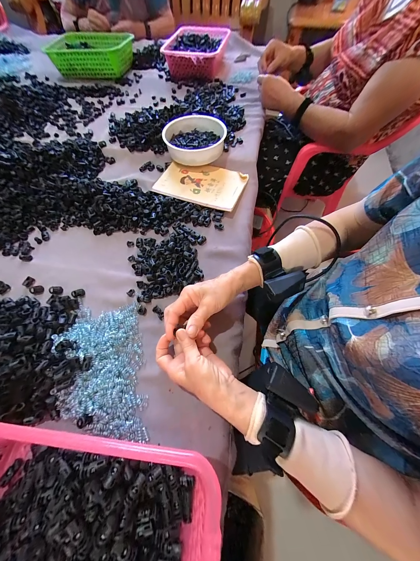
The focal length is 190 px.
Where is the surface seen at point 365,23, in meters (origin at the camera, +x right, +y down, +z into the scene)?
(0.425, -0.700, 0.530)

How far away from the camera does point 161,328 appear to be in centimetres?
33.3

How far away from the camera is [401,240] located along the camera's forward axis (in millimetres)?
198

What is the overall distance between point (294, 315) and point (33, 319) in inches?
16.91

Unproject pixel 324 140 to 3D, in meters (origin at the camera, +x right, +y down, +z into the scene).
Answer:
(0.341, -0.419, 0.580)

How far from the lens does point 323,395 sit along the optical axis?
0.273 metres

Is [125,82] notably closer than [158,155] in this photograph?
No

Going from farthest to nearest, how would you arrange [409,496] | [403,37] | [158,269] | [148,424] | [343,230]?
1. [403,37]
2. [158,269]
3. [343,230]
4. [148,424]
5. [409,496]

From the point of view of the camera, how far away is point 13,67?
0.795 meters

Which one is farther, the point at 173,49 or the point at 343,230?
the point at 173,49

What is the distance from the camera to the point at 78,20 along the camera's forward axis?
876 millimetres

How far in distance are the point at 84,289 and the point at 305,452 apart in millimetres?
412

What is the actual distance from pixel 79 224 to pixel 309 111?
710 mm

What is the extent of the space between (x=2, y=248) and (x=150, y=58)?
98.3 centimetres

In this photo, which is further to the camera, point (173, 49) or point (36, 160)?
point (173, 49)

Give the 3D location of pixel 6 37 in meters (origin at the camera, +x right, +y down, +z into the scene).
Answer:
(-0.957, -1.139, 0.913)

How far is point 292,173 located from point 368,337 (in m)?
0.680

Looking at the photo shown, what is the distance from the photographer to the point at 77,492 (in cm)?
20.4

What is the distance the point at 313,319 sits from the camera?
0.304 meters

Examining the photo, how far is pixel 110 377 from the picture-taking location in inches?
11.54

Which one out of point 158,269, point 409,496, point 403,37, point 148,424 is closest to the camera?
point 409,496

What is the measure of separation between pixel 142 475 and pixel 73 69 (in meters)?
1.236

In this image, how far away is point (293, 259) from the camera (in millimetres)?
320
